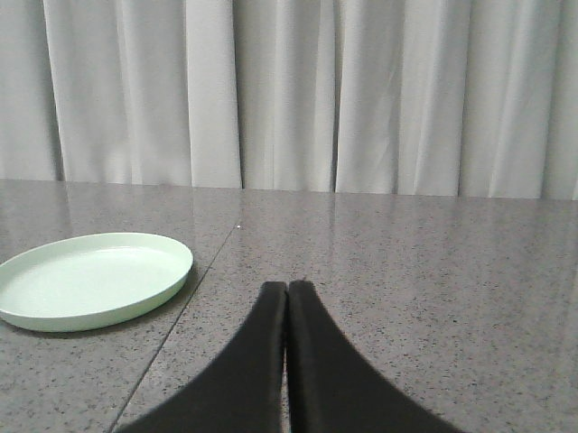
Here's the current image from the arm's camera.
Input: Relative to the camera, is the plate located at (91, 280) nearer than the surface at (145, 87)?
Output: Yep
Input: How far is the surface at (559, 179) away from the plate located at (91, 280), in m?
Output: Approx. 0.75 meters
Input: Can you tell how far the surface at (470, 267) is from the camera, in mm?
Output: Approx. 494 millimeters
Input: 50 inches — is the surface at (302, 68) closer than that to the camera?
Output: Yep
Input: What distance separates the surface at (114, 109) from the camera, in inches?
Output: Approx. 32 inches
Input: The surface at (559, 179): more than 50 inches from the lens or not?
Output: Nope
